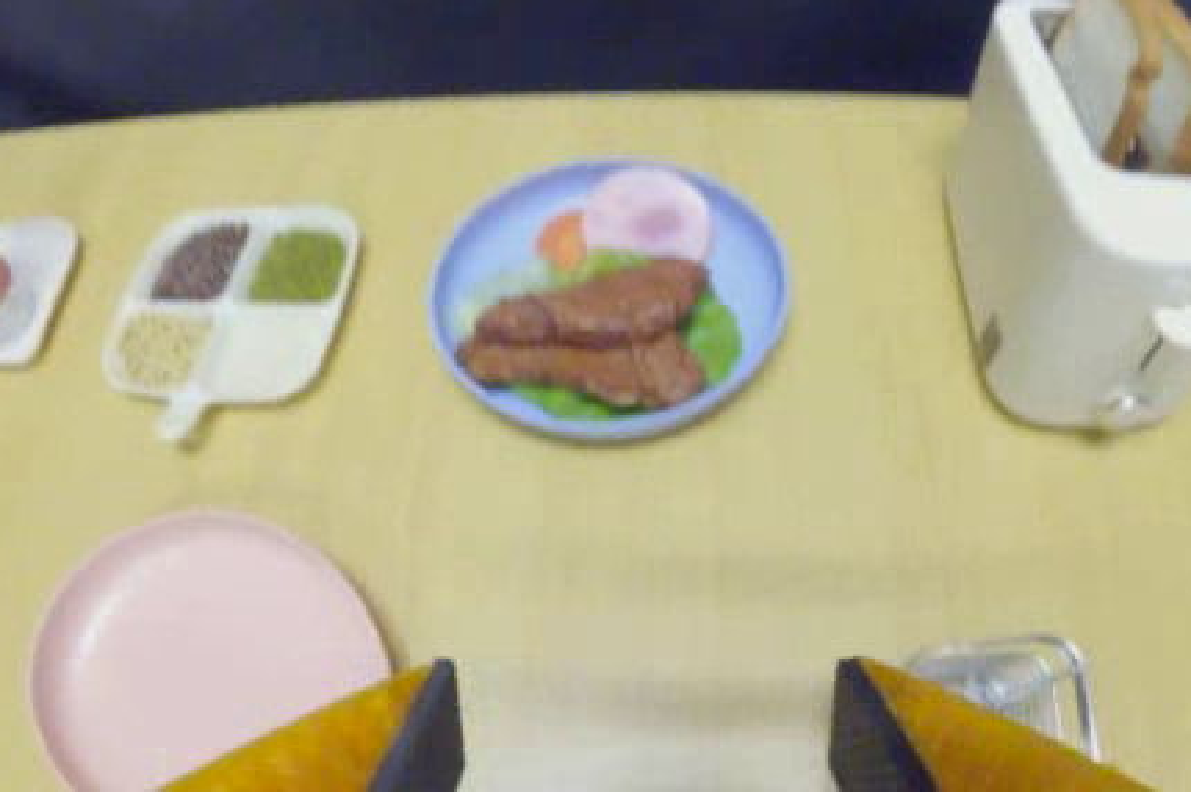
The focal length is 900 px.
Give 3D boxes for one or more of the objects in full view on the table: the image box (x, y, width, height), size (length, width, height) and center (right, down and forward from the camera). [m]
white divided tray: [102, 205, 258, 235]; [0.171, 0.158, 0.019]; [-0.234, -0.034, 0.537] m

